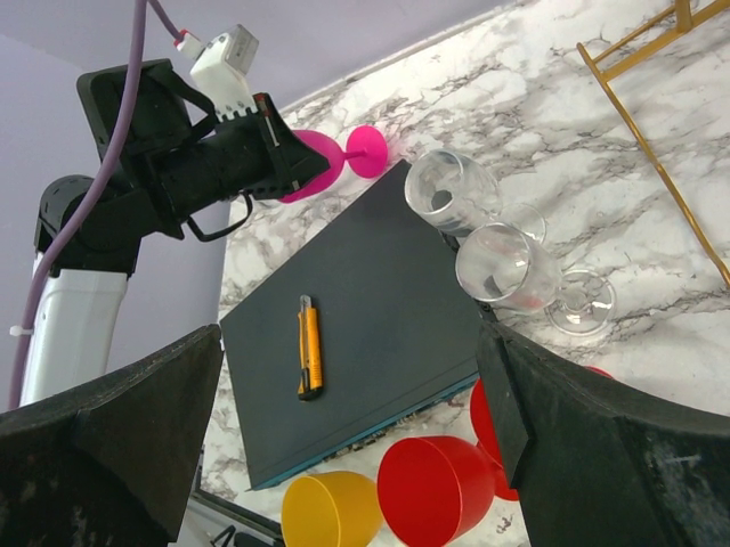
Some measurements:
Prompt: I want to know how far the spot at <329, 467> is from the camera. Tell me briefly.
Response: The spot at <329, 467> has a depth from the camera of 62.7 centimetres.

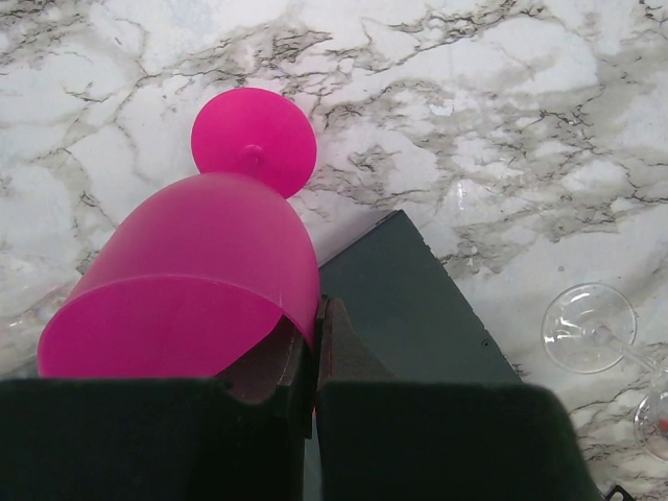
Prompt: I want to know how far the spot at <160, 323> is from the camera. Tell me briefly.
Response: The spot at <160, 323> has a depth from the camera of 14.1 centimetres.

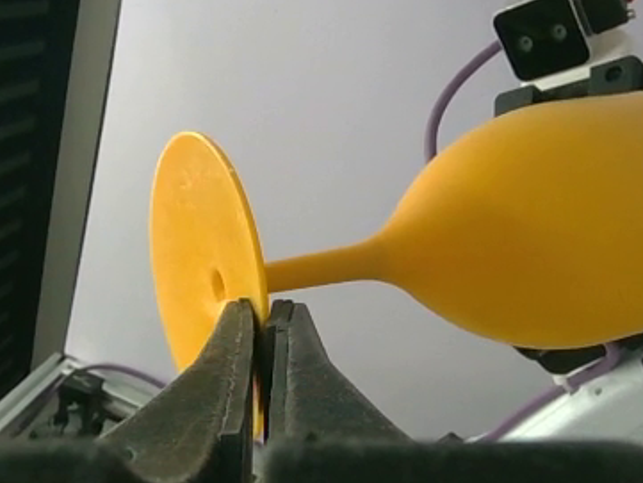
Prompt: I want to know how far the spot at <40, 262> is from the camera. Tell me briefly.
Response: The spot at <40, 262> has a depth from the camera of 301.0 centimetres.

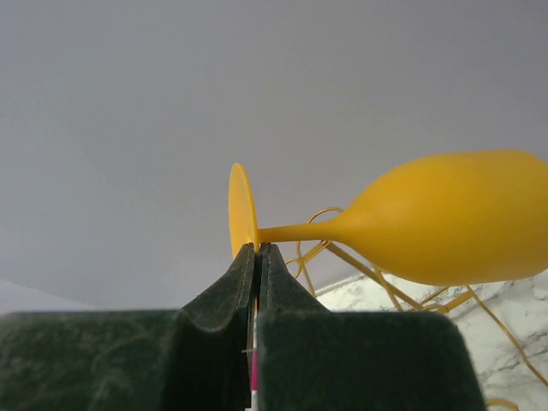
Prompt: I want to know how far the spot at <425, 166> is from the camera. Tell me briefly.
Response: The spot at <425, 166> has a depth from the camera of 16.6 centimetres.

